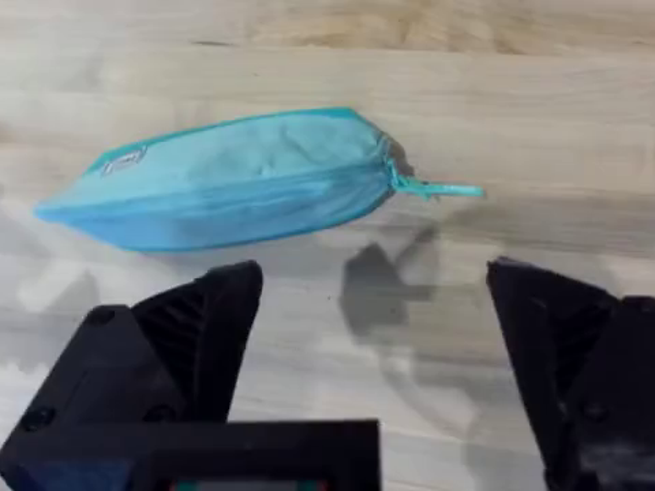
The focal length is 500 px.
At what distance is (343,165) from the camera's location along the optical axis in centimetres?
30.3

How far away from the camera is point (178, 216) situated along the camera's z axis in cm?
33.5

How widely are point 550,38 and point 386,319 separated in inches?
9.13

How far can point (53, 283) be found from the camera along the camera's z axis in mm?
431

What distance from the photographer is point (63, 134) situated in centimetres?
42.7

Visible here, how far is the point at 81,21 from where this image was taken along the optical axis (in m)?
0.423

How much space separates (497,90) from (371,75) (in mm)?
92

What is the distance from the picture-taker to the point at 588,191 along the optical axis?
0.332 meters

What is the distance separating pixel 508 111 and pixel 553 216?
0.081 m

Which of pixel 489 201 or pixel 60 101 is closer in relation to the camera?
pixel 489 201

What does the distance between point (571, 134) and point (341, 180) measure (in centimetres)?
16.9

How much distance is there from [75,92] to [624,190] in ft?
1.406

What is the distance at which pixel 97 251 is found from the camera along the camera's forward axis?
1.382ft

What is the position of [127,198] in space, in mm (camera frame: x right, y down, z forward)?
(-127, -30, 331)

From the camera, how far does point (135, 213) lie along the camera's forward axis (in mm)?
334

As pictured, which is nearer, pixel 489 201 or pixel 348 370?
pixel 489 201

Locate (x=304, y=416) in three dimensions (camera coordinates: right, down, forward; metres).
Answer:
(-0.016, 0.130, 0.383)

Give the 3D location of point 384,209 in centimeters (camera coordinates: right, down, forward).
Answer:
(4.2, -2.7, 36.6)

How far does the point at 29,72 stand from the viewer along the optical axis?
434 mm

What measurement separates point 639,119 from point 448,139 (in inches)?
5.12

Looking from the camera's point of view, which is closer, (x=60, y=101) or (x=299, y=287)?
(x=299, y=287)
